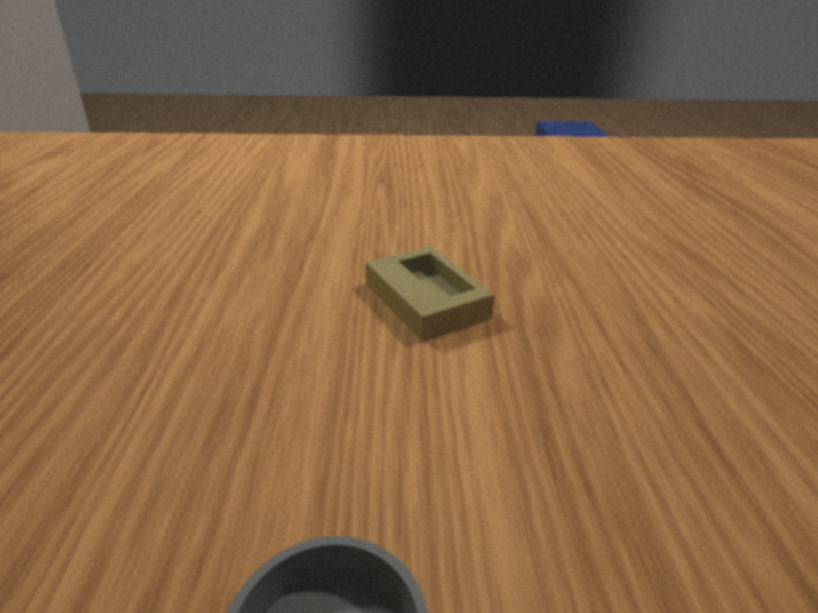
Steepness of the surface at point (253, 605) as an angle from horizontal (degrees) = 84
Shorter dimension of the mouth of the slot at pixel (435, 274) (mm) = 24
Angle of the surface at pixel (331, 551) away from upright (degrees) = 6
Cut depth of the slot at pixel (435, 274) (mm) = 11
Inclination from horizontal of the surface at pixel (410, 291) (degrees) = 1
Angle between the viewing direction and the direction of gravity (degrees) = 57
